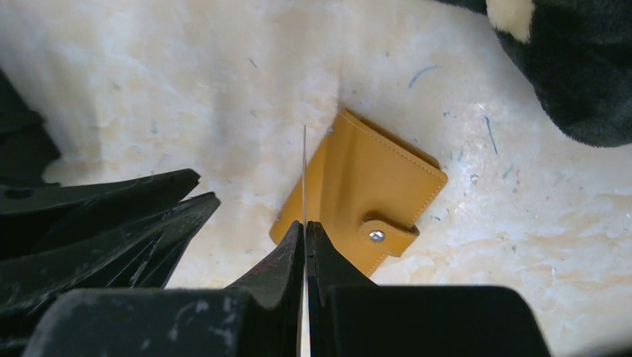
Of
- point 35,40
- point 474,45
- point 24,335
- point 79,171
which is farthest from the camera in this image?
point 79,171

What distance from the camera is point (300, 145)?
221mm

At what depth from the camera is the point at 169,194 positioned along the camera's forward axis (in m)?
0.184

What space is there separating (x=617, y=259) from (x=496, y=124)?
11.8cm

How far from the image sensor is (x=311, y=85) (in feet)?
0.676

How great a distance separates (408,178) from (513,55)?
82mm

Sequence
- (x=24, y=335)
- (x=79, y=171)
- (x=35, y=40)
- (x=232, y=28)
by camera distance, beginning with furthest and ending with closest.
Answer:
(x=79, y=171), (x=35, y=40), (x=232, y=28), (x=24, y=335)

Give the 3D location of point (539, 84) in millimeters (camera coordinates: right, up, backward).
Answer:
(98, 41, -142)

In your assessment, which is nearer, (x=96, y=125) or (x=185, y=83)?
(x=185, y=83)

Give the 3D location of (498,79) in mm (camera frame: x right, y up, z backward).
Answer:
(103, 56, -184)

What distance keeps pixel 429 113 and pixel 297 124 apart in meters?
0.083

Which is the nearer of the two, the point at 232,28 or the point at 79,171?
the point at 232,28

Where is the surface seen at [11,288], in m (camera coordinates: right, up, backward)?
(-0.101, -0.037, -0.108)

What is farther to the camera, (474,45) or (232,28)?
(232,28)

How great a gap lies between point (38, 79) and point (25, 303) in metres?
0.213

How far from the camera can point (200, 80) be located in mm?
220

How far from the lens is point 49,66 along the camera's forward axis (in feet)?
0.787

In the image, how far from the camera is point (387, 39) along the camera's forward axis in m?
0.189

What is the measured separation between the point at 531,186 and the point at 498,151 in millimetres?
31

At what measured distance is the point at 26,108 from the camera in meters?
0.253

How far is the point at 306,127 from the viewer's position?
216 millimetres

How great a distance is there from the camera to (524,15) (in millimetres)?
129

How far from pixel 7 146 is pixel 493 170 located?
324mm
